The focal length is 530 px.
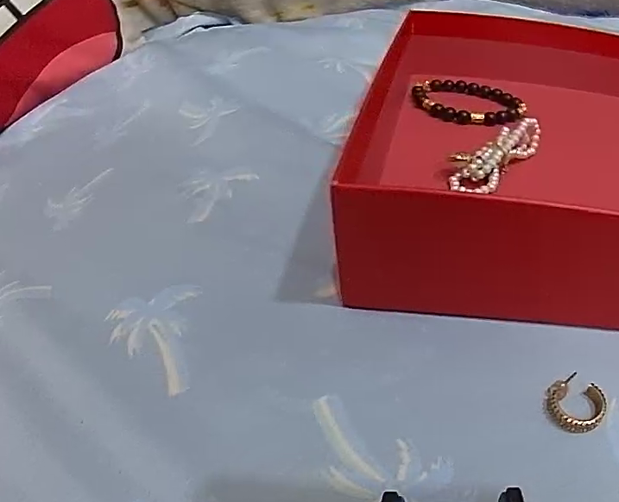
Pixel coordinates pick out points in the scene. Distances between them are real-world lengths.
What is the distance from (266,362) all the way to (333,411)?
3.0 cm

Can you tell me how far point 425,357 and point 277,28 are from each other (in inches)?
14.06

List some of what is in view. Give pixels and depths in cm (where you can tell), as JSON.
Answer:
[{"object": "hoop earring", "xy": [574, 406]}, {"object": "blue sheet", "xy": [104, 411], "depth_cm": 15.8}]

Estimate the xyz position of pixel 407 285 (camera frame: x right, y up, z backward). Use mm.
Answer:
(31, -11, -168)

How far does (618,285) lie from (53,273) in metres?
0.23

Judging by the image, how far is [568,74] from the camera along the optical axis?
1.056 feet

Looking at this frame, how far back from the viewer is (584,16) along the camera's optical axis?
0.41m

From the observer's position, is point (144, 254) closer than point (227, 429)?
No

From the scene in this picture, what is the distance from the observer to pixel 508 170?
0.25 metres

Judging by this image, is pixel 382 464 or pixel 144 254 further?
pixel 144 254

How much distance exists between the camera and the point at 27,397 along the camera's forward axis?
0.550 ft

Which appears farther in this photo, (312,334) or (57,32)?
(57,32)

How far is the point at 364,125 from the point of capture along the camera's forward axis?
0.647ft

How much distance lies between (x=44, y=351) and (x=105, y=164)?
0.15 m

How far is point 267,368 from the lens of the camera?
164 mm

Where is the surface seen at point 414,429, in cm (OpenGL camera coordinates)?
(2.9, -5.0, -13.9)

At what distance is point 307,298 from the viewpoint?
188 millimetres

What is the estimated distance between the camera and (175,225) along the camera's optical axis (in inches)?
9.35
